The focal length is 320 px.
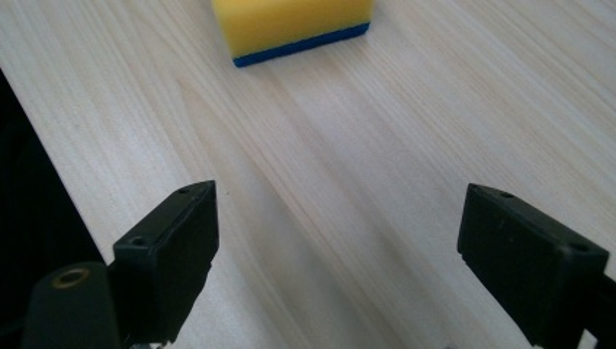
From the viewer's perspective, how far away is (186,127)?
5.80 inches

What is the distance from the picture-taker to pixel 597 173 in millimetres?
135

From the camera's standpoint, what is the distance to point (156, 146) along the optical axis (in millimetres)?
146

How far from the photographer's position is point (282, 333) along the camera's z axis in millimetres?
125

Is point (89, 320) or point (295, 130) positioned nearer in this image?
point (89, 320)

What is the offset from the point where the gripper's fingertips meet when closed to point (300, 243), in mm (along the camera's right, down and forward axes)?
(-12, 20, 21)

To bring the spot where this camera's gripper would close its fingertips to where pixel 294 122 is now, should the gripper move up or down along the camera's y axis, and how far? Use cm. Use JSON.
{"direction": "up", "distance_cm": 3.3}

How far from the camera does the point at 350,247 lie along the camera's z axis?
0.432 feet

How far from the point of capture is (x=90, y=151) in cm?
14.6

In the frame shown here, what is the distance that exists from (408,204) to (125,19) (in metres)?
0.169

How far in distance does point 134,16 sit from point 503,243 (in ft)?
0.625

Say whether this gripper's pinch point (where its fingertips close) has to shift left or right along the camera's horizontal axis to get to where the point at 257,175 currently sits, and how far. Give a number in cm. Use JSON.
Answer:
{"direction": "left", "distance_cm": 3.1}

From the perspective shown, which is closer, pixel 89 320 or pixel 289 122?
pixel 89 320

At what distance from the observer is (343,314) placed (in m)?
0.125

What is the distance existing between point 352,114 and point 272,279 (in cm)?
8.1

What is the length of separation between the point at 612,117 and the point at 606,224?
50 millimetres

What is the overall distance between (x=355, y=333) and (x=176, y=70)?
14.5cm

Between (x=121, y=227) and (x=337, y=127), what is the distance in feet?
0.346

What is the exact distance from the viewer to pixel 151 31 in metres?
0.160

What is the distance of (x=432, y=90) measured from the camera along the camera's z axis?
0.484ft

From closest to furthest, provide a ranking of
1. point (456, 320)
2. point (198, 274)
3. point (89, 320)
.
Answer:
point (89, 320) < point (198, 274) < point (456, 320)

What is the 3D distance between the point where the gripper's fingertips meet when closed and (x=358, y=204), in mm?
28

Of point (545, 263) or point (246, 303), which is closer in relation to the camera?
point (545, 263)

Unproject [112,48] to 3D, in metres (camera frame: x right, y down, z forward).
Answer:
(-0.098, -0.064, 0.158)

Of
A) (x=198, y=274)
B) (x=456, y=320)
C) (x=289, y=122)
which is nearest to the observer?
(x=198, y=274)

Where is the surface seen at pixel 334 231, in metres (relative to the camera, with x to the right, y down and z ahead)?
(0.012, 0.024, 0.134)

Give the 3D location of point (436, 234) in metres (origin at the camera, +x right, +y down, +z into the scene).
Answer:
(0.054, 0.025, 0.132)
